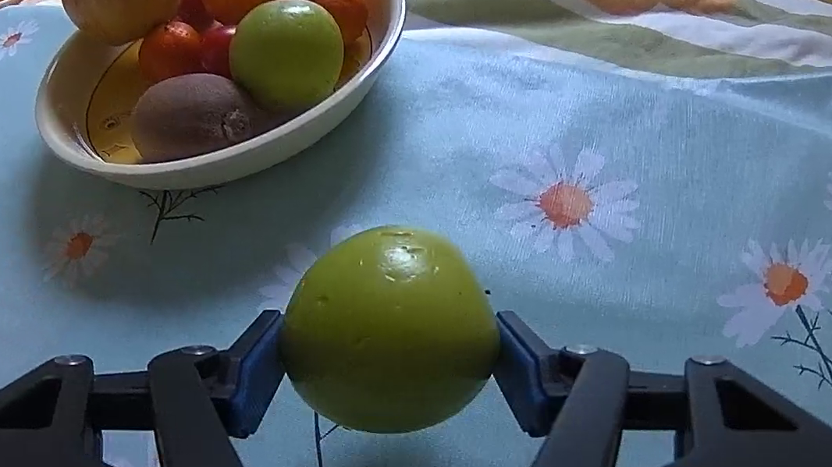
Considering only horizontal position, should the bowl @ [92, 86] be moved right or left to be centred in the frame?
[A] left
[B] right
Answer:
[B]
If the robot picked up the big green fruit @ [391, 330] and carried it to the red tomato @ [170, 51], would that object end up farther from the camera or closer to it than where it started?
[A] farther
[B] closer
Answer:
[A]
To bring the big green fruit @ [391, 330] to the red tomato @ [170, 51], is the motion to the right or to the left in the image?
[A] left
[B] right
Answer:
[A]
